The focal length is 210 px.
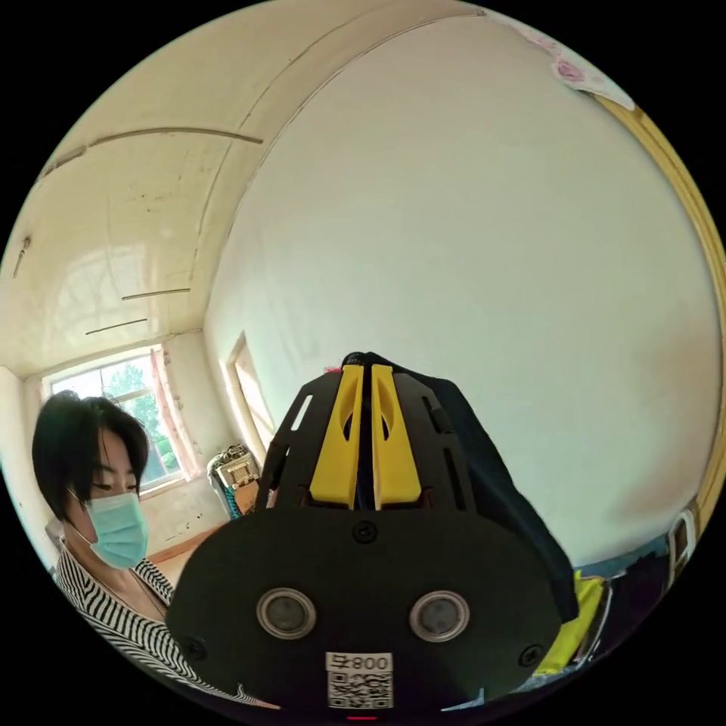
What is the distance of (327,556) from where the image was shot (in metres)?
0.040
